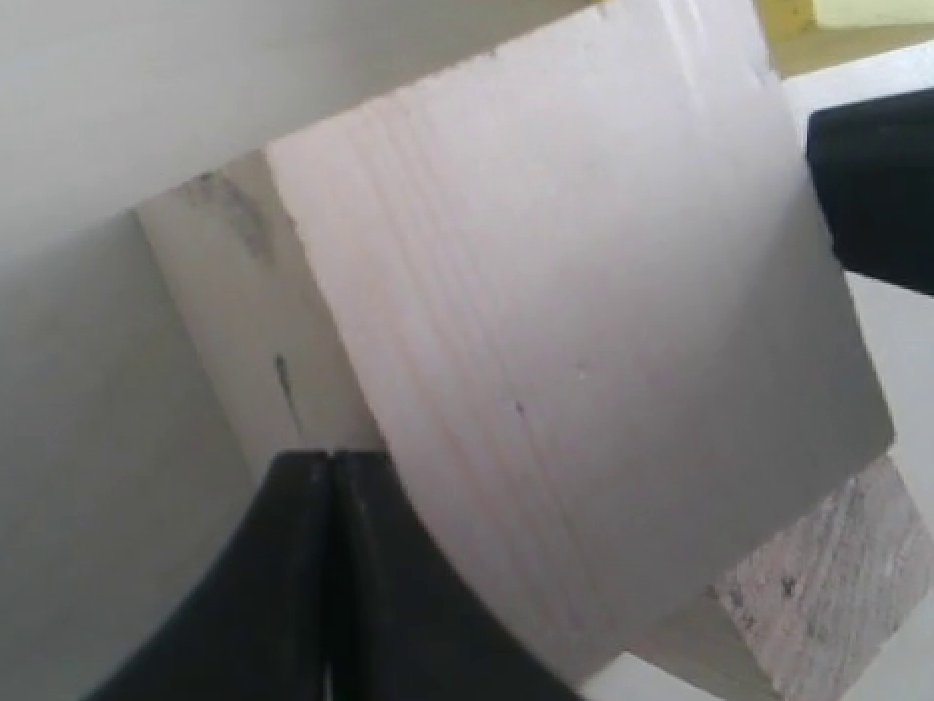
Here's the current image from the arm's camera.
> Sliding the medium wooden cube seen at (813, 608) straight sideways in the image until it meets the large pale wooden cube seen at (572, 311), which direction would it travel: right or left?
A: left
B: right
A
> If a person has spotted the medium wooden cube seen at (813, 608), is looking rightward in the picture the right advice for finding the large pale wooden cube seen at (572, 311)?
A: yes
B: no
B
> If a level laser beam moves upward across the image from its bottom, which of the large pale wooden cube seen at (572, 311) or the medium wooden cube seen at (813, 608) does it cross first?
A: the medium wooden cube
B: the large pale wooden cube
A
